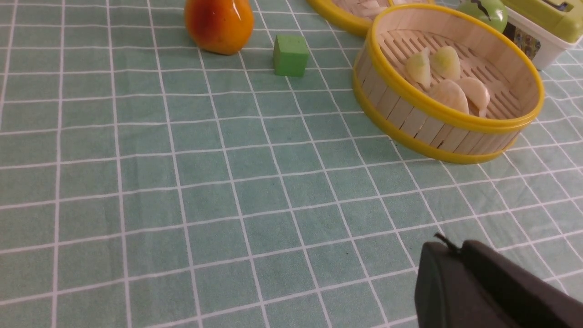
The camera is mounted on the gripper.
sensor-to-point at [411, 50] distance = 56.1 centimetres
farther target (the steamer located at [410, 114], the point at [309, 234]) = the steamer located at [410, 114]
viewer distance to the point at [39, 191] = 33.8 centimetres
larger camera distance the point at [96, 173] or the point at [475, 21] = the point at [475, 21]
